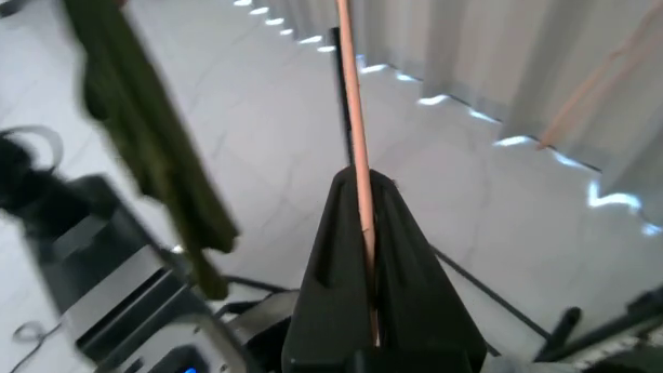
What's the range from the camera to the spot at pixel 588,107? Give it in centimetres. Return JSON.
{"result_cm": 116}
What's the range from the camera to the spot at pixel 325,71? Give it in centimetres. Return JSON.
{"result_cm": 185}
What's the range from the camera to the spot at pixel 68,216? Give it in centimetres. Return JSON.
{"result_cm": 49}
